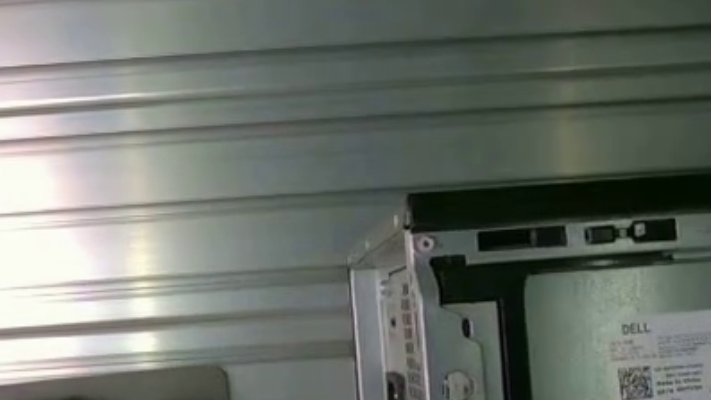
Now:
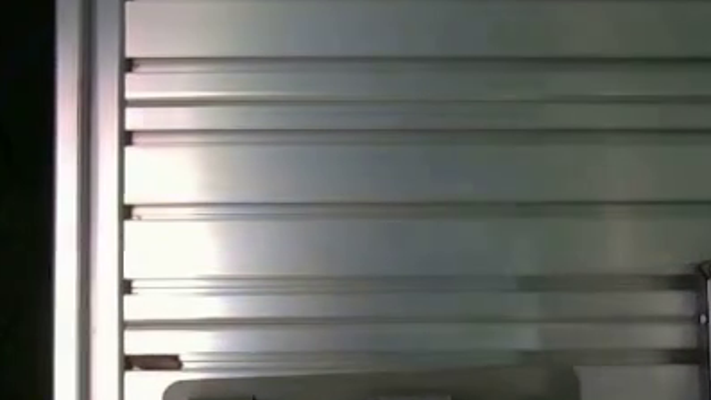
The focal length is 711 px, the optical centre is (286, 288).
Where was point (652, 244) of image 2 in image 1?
[302, 237]
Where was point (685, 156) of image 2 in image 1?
[333, 146]
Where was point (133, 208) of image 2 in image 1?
out of view
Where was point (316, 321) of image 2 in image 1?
out of view
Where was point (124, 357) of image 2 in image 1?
out of view
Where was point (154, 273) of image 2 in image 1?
out of view
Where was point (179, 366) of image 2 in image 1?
out of view
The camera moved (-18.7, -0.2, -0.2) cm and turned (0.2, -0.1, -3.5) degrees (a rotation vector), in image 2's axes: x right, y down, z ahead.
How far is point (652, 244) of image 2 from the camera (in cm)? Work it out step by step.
Match in image 1: (302, 237)
Lens distortion: small
Corrected for the turn = (302, 237) rotated by (-0.2, 0.1, 3.5) degrees = (306, 241)
Shift in x = 306 - 652 = -346 px
Pixels from centre = 306 - 286 = 20 px
Depth = (focal length × move right - pixels from centre × move ahead) / shift = (711 × (-18.7) - 20 × (-0.2)) / (-346) = (-13295.7 - (-4)) / (-346) = -13291.7 / (-346) = 38.4 cm
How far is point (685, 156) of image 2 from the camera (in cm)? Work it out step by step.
Match in image 1: (333, 146)
Lens distortion: small
Corrected for the turn = (333, 146) rotated by (-0.2, 0.1, 3.5) degrees = (343, 152)
Shift in x = 343 - 685 = -342 px
Pixels from centre = 343 - 286 = 57 px
Depth = (focal length × move right - pixels from centre × move ahead) / shift = (711 × (-18.7) - 57 × (-0.2)) / (-342) = (-13295.7 - (-11.4)) / (-342) = -13284.3 / (-342) = 38.8 cm
